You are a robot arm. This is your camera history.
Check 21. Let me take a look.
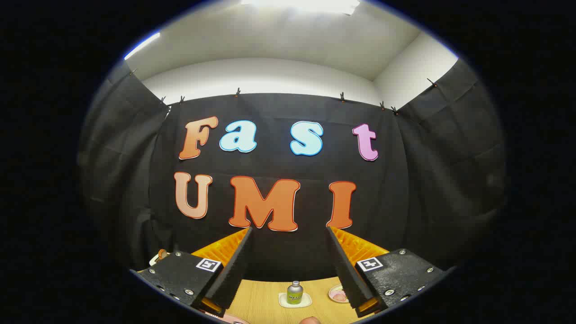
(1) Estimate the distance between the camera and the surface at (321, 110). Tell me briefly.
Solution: About 825 mm from the camera.
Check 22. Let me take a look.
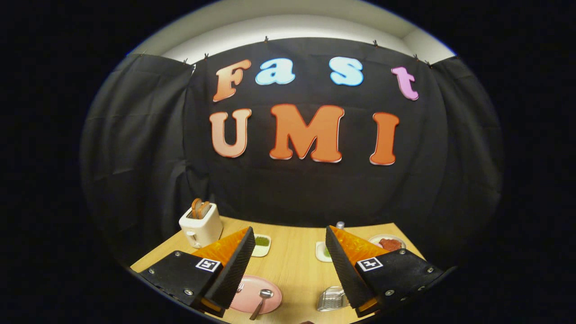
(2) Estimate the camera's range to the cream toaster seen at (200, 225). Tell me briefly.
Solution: That's 406 mm.
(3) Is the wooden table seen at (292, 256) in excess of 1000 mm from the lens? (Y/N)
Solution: N
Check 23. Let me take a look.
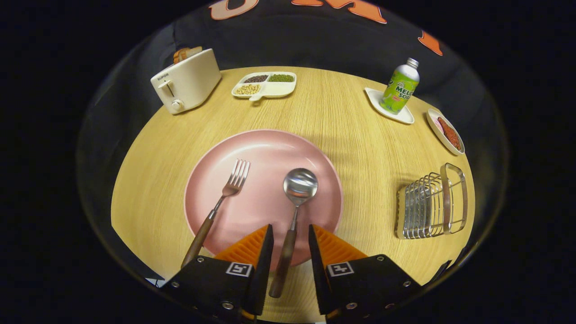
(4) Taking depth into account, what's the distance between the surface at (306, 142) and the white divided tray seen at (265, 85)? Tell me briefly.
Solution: Approximately 235 mm.
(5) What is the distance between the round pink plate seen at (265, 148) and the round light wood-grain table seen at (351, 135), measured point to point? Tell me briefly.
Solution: Just about 156 mm.
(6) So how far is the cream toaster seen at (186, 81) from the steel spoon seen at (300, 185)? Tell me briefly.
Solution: It comes to 338 mm.
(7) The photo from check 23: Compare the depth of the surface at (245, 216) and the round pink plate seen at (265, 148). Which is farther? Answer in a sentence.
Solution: The more distant is the round pink plate seen at (265, 148).
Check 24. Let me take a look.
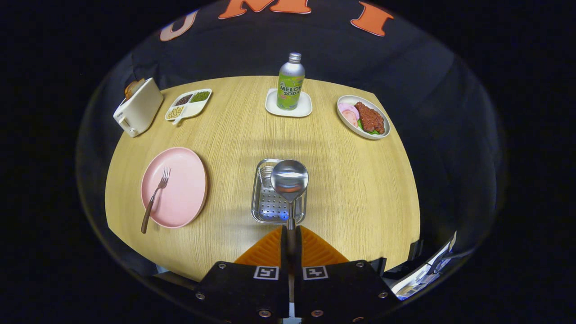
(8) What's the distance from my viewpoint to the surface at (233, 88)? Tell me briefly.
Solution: Around 423 mm.
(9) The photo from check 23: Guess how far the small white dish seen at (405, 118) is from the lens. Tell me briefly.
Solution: It's about 279 mm away.
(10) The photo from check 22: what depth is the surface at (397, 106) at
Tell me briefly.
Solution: That's 535 mm.
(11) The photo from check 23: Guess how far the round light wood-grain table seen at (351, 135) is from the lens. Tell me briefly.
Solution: About 250 mm from the camera.
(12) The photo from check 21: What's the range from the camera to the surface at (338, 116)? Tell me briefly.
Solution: 812 mm or so.
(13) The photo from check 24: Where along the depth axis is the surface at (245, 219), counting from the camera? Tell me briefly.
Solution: Estimated at 263 mm.
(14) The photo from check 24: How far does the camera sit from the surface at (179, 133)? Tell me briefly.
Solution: Looks like 322 mm.
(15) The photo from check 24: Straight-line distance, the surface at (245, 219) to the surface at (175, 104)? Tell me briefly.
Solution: Roughly 502 mm in a straight line.
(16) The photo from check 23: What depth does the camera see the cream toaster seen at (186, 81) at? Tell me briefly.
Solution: About 200 mm.
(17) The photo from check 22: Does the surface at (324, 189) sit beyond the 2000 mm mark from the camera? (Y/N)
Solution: N
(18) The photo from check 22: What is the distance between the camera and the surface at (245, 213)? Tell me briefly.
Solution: That's 885 mm.
